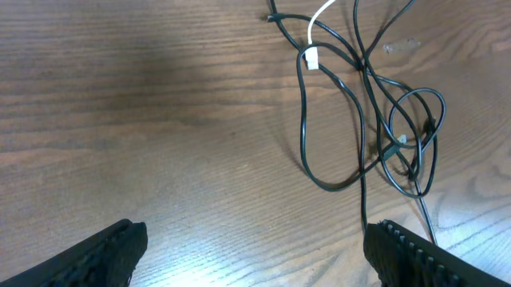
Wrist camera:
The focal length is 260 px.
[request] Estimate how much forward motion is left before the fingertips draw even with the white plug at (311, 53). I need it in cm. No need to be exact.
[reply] 27 cm
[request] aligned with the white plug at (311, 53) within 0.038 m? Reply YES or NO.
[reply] NO
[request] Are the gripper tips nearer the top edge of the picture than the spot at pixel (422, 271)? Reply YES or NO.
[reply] YES
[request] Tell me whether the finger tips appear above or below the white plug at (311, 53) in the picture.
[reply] below
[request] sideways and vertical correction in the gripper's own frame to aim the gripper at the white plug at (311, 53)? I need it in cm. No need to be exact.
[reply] right: 7 cm and up: 3 cm
